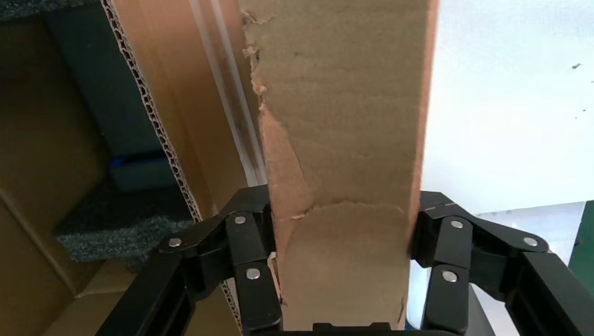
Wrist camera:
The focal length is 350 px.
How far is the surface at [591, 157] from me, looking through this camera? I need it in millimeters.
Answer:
Its depth is about 359 millimeters.
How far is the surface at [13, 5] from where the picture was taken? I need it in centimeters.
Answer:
29.4 centimeters, roughly.
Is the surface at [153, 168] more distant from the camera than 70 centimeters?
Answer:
no
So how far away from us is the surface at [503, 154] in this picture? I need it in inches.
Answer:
It's roughly 14.3 inches from the lens.
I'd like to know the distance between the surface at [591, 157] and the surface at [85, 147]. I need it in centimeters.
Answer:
Roughly 61.6 centimeters in a straight line.
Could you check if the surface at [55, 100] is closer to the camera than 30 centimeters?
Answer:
no
